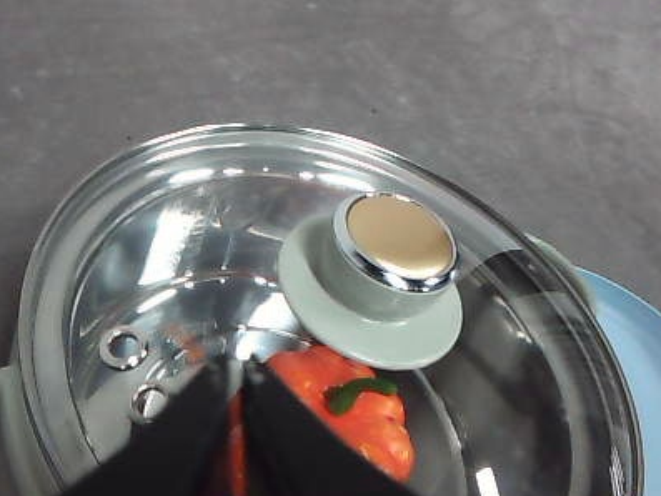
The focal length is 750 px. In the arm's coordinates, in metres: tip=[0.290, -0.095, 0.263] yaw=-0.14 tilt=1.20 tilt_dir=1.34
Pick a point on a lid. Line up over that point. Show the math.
Lid: at (154, 270)
Where the gripper would land: below the picture
Error right in the picture ≈ -0.007 m
Error up in the picture ≈ 0.148 m
Picture right, in the arm's axes = (cos(yaw), sin(yaw)) = (cos(-0.14), sin(-0.14)) = (0.990, -0.140)
Picture up, in the arm's axes = (-sin(yaw), cos(yaw)) = (0.140, 0.990)
Move = error right × picture right + error up × picture up = -0.007 × (0.990, -0.140) + 0.148 × (0.140, 0.990) = (0.014, 0.147) m
Goal = tip + move = (0.290, -0.095) + (0.014, 0.147) = (0.304, 0.052) m
Distance to move = √(0.014² + 0.147²) = 0.148 m
Lined up before moving (within 0.02 m)? 0.148 ≥ 0.02, so no
